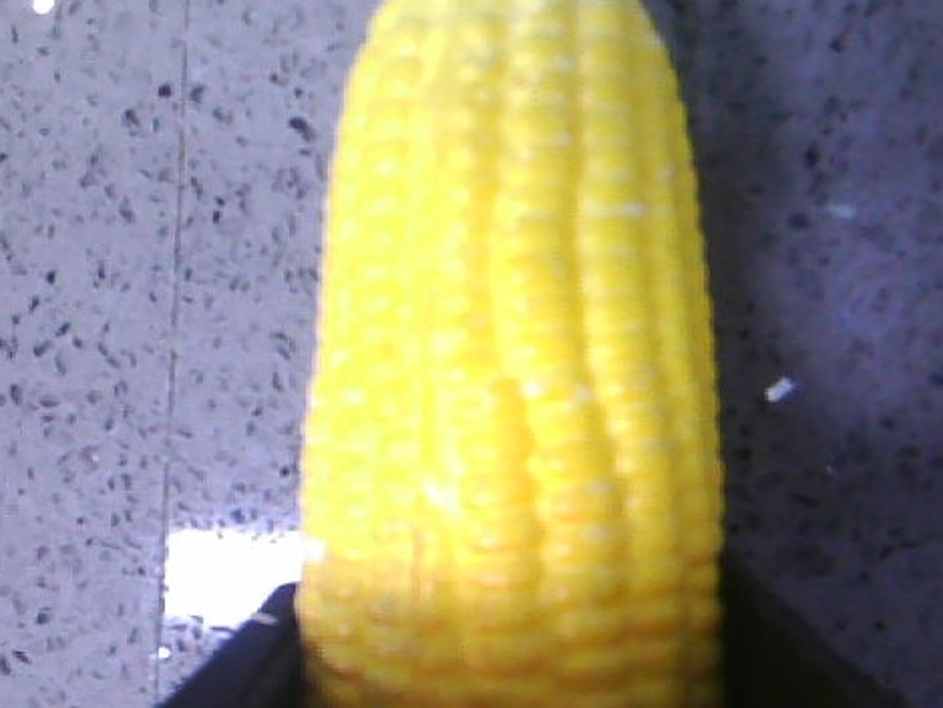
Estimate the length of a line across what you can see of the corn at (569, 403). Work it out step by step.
True size ≈ 4.3 cm
Edges: (310, 407), (716, 402)
Size in pixels = √((716 - 310)² + (407 - 402)²) = 406 px
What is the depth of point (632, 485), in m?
0.09
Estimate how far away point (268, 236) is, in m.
0.15
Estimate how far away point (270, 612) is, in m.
0.10
